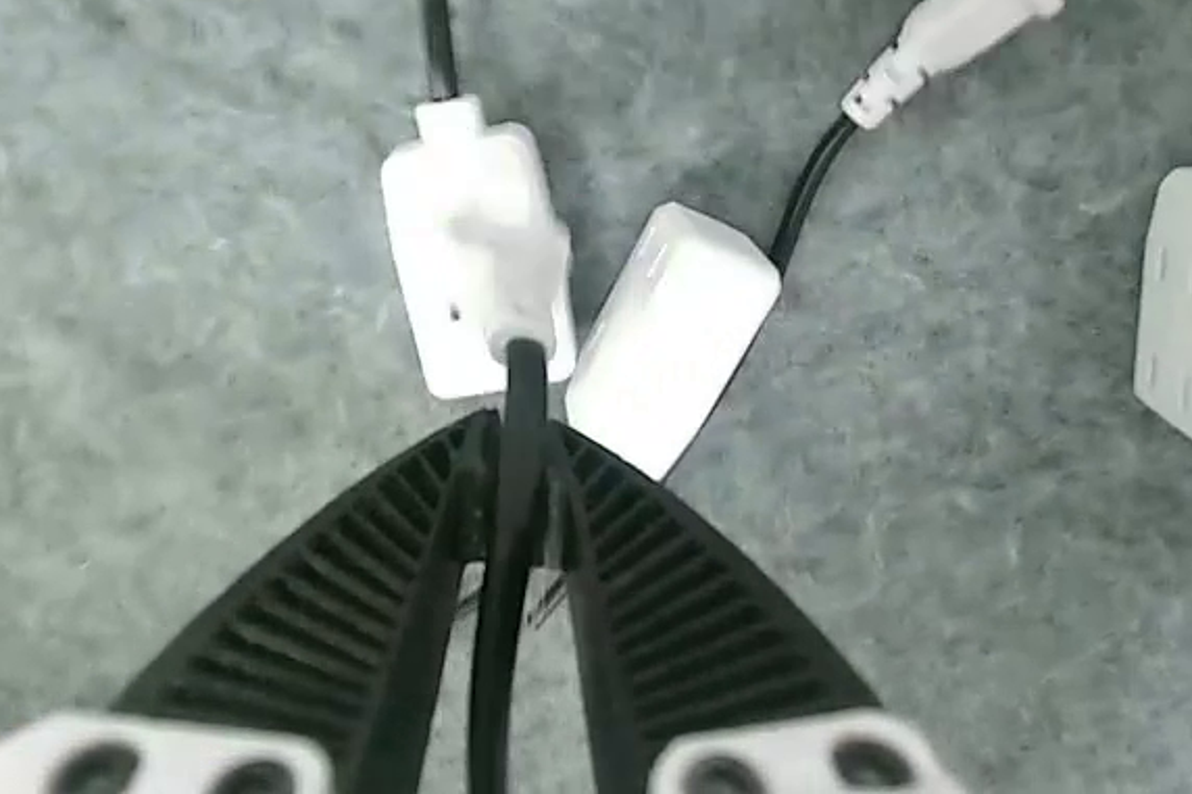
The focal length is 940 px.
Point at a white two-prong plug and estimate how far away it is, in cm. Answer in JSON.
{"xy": [480, 251], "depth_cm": 18.0}
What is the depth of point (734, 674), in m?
0.085
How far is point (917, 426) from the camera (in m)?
0.204
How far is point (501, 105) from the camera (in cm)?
19.4
